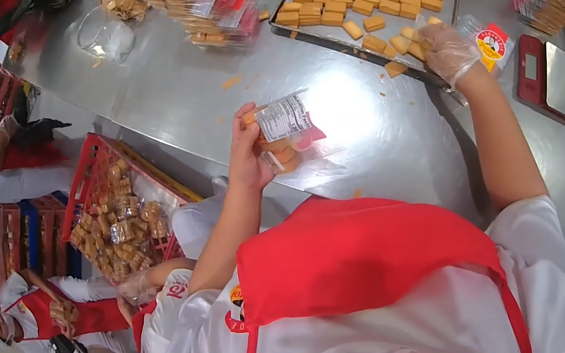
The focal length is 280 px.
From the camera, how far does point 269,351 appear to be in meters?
0.20

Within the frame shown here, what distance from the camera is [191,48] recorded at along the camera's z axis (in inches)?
19.86

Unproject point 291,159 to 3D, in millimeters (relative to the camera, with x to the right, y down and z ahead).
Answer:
(14, -24, 402)

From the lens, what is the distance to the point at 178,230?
90.3 centimetres

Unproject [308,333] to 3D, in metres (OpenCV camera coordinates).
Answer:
(0.016, 0.127, 0.199)

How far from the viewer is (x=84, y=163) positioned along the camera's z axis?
4.610 feet

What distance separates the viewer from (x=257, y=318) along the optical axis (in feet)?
0.73

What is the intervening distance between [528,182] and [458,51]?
0.689ft

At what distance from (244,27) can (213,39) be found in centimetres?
6.5

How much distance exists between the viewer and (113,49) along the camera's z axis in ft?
1.69

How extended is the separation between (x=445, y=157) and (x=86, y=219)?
1685 mm

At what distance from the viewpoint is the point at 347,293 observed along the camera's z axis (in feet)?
0.72

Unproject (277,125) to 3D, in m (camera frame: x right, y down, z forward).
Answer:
(-0.007, -0.066, 0.359)

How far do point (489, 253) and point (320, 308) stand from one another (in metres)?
0.17

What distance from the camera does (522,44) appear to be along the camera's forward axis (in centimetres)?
34.3

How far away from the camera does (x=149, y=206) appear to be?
45.61 inches
